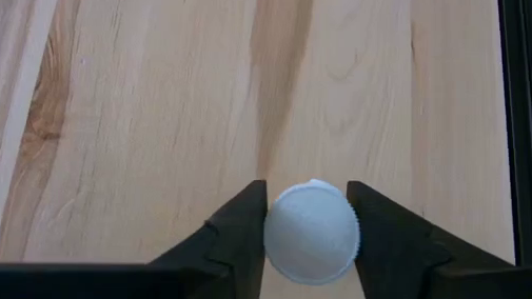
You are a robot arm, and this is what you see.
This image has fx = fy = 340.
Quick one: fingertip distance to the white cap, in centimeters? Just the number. 2.3
